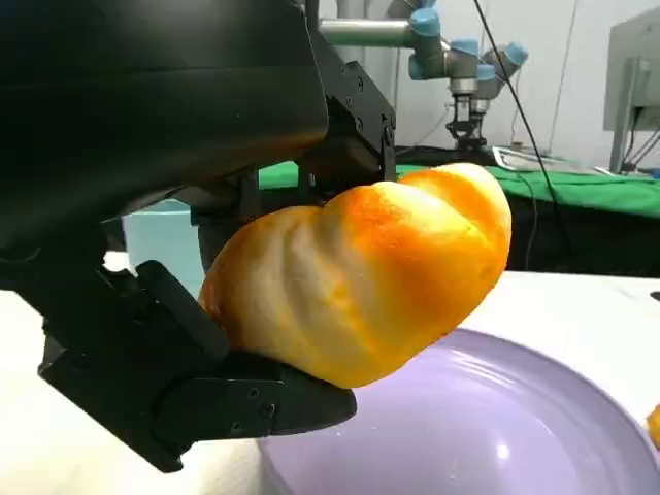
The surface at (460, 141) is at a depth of one thousand two hundred ten millimetres.
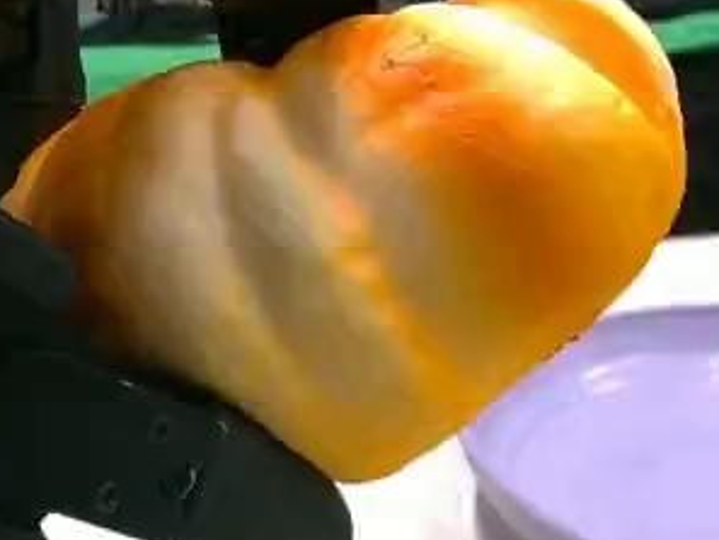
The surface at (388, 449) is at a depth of one hundred fourteen millimetres.
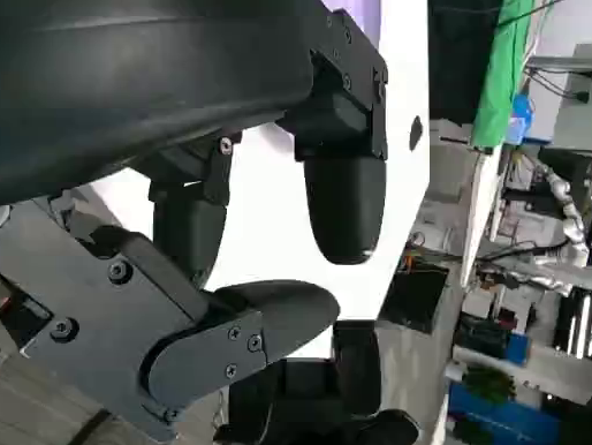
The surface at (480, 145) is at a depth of one thousand three millimetres.
